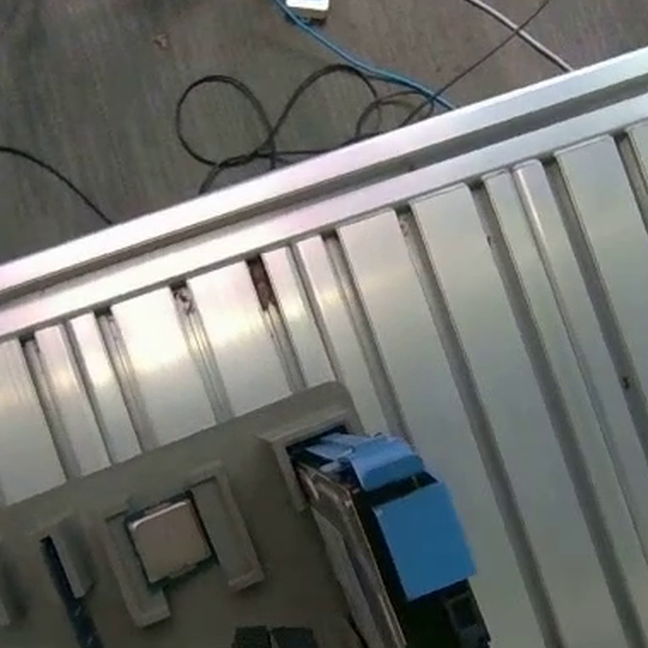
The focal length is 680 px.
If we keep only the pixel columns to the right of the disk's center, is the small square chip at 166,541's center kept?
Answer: no
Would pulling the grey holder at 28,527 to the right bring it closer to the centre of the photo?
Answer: yes
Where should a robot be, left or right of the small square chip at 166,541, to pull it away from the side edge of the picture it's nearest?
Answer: right
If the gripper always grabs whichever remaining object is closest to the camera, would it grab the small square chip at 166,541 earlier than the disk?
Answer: no
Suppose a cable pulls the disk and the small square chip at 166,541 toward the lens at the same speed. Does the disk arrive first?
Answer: yes
